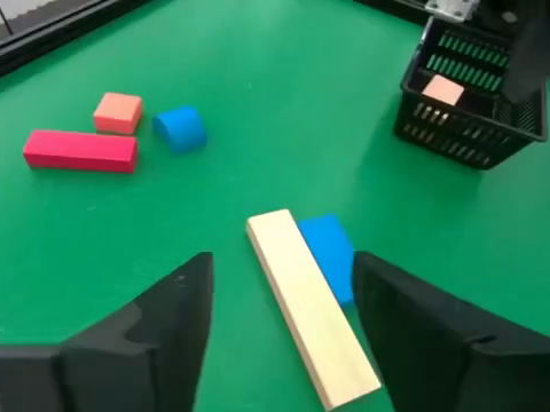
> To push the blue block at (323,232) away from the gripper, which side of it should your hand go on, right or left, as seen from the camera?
left
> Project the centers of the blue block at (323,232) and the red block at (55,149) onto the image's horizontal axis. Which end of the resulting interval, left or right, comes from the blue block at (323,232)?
right
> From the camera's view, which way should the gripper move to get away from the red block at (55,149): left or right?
right
